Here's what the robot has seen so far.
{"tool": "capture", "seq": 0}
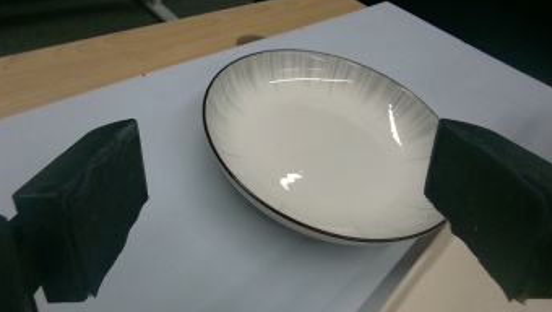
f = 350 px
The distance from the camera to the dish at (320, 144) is 11 in.
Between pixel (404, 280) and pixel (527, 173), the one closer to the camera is pixel (527, 173).
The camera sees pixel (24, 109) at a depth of 10 in.
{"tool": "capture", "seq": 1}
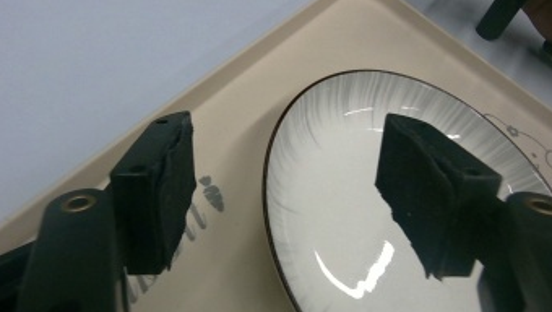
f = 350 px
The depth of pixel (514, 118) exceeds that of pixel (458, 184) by 9 in.
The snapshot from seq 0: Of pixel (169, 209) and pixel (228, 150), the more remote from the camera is pixel (228, 150).
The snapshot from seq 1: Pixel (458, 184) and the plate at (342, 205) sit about 5 in from each other.
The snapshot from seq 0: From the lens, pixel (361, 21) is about 18 in away.
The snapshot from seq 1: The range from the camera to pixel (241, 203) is 7 in.
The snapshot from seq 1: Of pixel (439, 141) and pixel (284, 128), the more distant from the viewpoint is pixel (284, 128).
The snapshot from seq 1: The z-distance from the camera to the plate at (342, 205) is 8 in.
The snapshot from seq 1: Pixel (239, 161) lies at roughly 8 in from the camera.
